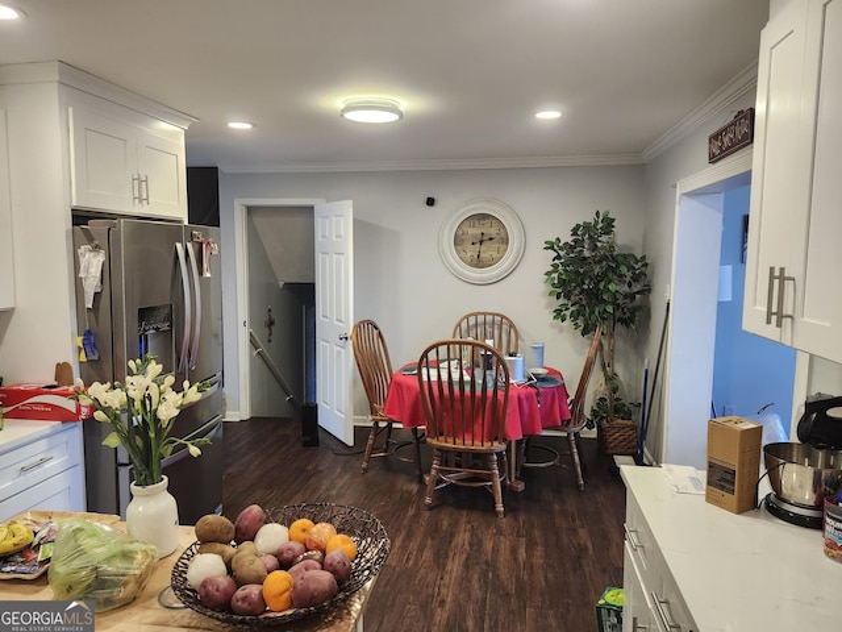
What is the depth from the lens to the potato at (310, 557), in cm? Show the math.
Opposite edges: (294, 559), (323, 561)
Physical span across the line of sight ≈ 6.1 cm
Apparent span = √((323 - 294)² + (561 - 559)²) = 29 px
Focal length ≈ 580 px
Depth = focal length · physical span / apparent span = 580 · 6.1 / 29 = 122.0 cm
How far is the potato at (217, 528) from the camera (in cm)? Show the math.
Opposite edges: (194, 529), (235, 529)
Physical span across the line of sight ≈ 8.8 cm
Apparent span = 235 - 194 = 41 px
Depth = focal length · physical span / apparent span = 580 · 8.8 / 41 = 124.5 cm
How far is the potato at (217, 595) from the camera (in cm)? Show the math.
Opposite edges: (198, 589), (236, 589)
Physical span across the line of sight ≈ 7.2 cm
Apparent span = 236 - 198 = 38 px
Depth = focal length · physical span / apparent span = 580 · 7.2 / 38 = 109.9 cm
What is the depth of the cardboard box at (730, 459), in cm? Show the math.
Opposite edges: (735, 415), (732, 512)
Physical span across the line of sight ≈ 27.1 cm
Apparent span = √((735 - 732)² + (512 - 415)²) = 97 px
Depth = focal length · physical span / apparent span = 580 · 27.1 / 97 = 162.0 cm
